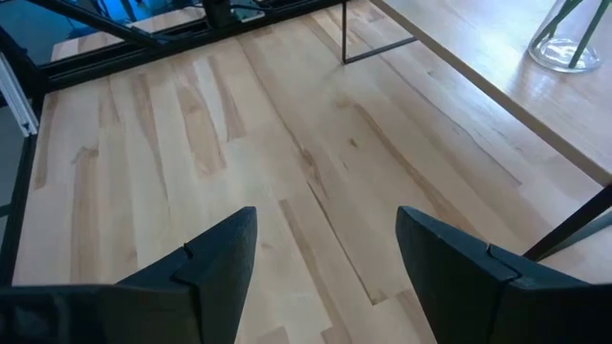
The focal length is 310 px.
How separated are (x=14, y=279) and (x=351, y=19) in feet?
2.187

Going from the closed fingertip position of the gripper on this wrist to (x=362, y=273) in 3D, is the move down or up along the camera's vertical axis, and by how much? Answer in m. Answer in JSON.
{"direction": "down", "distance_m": 0.091}

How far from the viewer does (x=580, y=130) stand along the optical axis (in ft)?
0.759

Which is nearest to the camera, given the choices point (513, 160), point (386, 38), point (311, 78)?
point (513, 160)

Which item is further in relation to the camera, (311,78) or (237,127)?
(311,78)

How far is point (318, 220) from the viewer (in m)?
0.368

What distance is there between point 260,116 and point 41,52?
516mm

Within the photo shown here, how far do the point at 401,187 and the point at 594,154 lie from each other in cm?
19.0

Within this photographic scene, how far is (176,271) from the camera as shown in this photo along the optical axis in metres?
0.063

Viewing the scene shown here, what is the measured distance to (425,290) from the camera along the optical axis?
8.7 cm

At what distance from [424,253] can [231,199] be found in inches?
13.19

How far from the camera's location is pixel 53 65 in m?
0.583

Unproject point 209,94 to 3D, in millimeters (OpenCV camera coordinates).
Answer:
(-161, -128, 526)

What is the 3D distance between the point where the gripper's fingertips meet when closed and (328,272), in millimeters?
240

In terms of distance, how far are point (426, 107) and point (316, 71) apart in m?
0.194

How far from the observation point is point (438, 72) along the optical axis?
0.506 metres

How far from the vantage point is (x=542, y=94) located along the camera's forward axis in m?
0.257

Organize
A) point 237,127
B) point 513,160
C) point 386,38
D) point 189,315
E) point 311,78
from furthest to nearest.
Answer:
point 386,38, point 311,78, point 237,127, point 513,160, point 189,315

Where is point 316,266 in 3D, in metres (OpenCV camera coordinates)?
(0.013, 0.104, 0.336)

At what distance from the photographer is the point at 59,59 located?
0.596 metres

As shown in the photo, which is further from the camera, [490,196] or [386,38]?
[386,38]

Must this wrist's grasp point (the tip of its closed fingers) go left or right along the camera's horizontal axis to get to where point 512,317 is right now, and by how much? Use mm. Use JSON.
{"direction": "right", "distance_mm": 27}

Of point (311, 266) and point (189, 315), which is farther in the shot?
point (311, 266)

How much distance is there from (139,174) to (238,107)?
177 millimetres

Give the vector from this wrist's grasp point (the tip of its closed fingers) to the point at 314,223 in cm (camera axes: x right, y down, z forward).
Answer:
(0.0, 4.4, 25.8)

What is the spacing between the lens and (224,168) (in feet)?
1.402

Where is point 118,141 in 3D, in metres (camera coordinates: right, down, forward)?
(-0.288, -0.043, 0.477)
